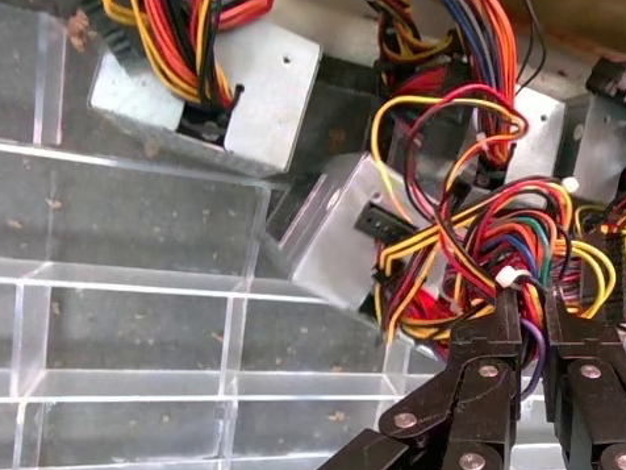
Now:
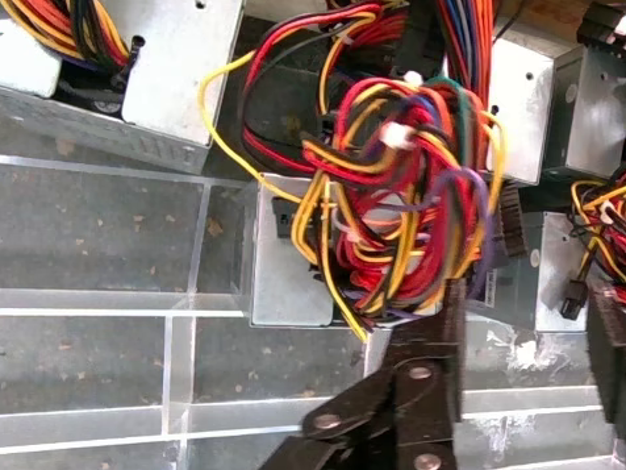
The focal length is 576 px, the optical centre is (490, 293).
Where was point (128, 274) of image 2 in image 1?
[195, 258]
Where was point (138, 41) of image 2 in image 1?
[240, 88]
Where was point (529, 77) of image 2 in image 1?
[543, 118]
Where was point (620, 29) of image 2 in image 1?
[621, 84]
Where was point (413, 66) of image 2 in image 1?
[448, 114]
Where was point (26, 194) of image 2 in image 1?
[119, 188]
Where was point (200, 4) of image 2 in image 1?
[287, 59]
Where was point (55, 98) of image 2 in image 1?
[178, 131]
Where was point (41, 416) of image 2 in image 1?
[117, 373]
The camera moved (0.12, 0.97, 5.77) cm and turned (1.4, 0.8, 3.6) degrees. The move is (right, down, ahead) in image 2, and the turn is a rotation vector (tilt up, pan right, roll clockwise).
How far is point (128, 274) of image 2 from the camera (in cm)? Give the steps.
Same point in image 1: (195, 258)
Lens distortion: small
With the camera's turn undone = (195, 258) rotated by (-1.4, -0.8, -3.6) degrees = (184, 291)
Shift in x = 184 - 128 = 56 px
Pixels from centre = 184 - 490 = -306 px
Depth = (focal length × move right - pixels from centre × move ahead) / shift = (576 × 0.12 - (-306) × 5.77) / 56 = (69.12 - (-1765.62)) / 56 = 1834.74 / 56 = 32.8 cm
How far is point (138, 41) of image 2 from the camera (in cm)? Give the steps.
Same point in image 1: (240, 88)
Lens distortion: small
With the camera's turn undone = (240, 88) rotated by (-1.4, -0.8, -3.6) degrees = (220, 119)
Shift in x = 220 - 138 = 82 px
Pixels from centre = 220 - 490 = -270 px
Depth = (focal length × move right - pixels from centre × move ahead) / shift = (576 × 0.12 - (-270) × 5.77) / 82 = (69.12 - (-1557.9)) / 82 = 1627.02 / 82 = 19.8 cm
